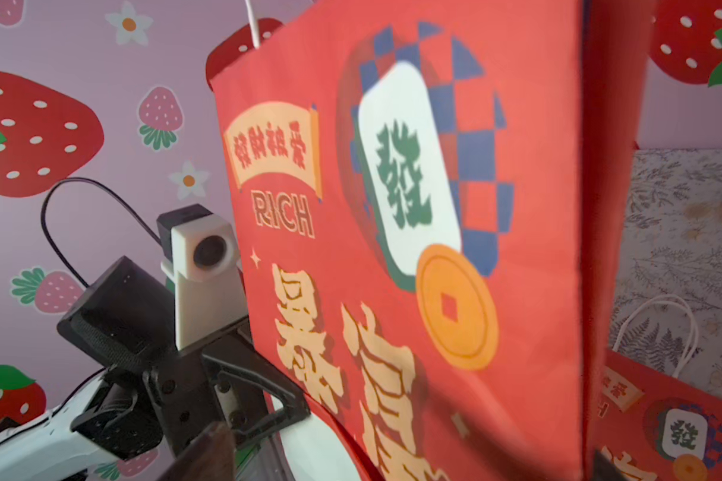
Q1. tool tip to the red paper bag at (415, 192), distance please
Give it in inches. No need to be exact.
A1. Approximately 2 inches.

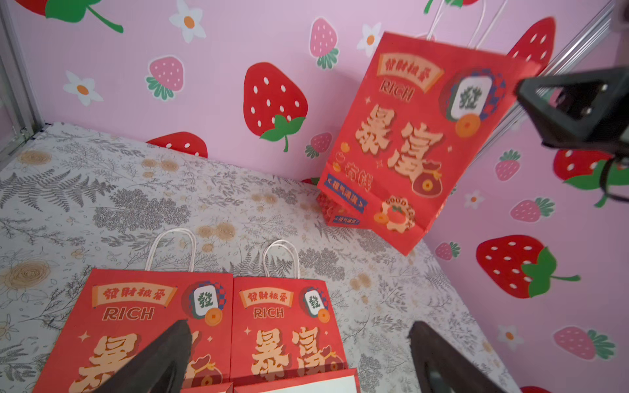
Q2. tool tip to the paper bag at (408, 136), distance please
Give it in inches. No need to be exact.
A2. Approximately 12 inches.

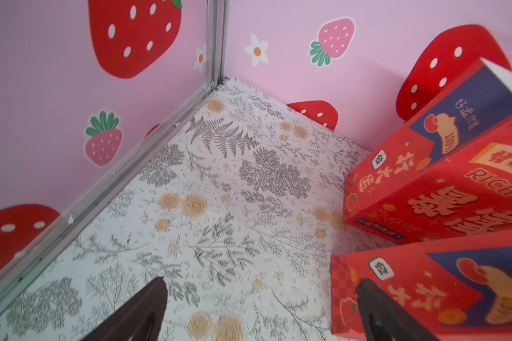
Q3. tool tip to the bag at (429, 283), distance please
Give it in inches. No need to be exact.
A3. Approximately 8 inches.

